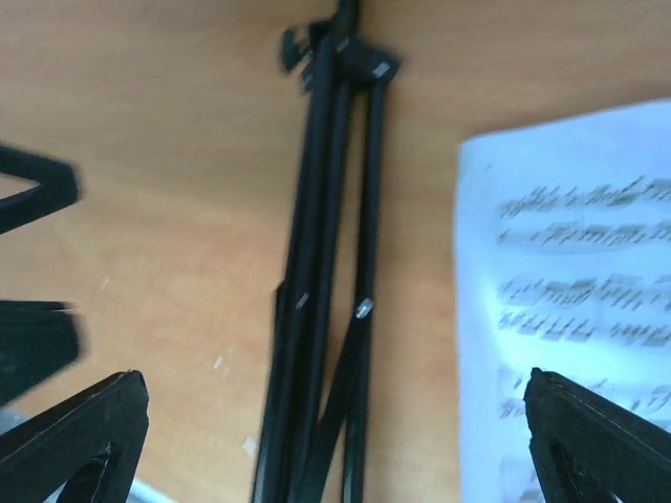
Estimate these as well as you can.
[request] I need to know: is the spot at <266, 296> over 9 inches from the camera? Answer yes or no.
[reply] Yes
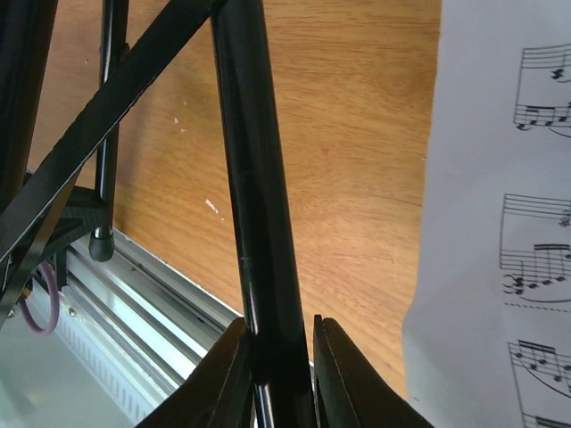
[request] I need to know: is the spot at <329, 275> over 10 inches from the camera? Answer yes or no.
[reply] No
